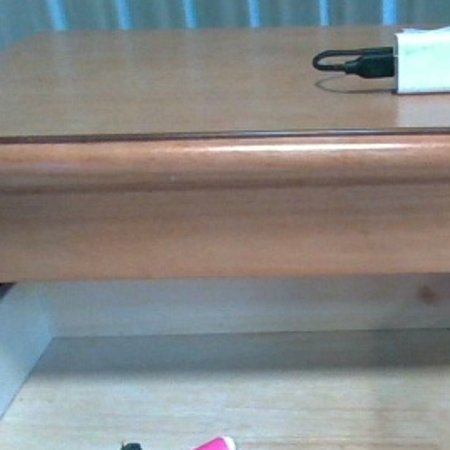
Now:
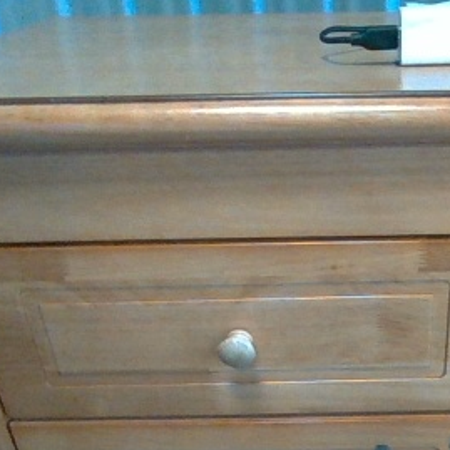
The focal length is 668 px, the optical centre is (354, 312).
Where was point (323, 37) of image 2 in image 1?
[317, 64]
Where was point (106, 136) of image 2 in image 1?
[88, 176]
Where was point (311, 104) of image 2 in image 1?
[304, 142]
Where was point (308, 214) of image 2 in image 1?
[301, 252]
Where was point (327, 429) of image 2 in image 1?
out of view
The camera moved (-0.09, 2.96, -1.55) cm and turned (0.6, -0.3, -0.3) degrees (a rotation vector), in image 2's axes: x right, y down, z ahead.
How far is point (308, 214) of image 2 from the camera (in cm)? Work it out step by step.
Match in image 1: (301, 252)
Lens distortion: small
Without the rotation = (301, 252) rotated by (-0.6, 0.3, 0.3) degrees = (305, 259)
Shift in y = 259 - 214 = 45 px
Pixels from centre = 259 - 312 = -53 px
Depth = (focal length * move down - pixels from centre * move ahead) / shift = (668 * 2.96 - (-53) * (-1.55)) / 45 = (1977.28 - 82.15) / 45 = 1895.13 / 45 = 42.1 cm
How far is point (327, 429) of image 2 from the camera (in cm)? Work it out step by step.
Match in image 1: out of view, so can't triangulate
Depth ~ 51.1 cm
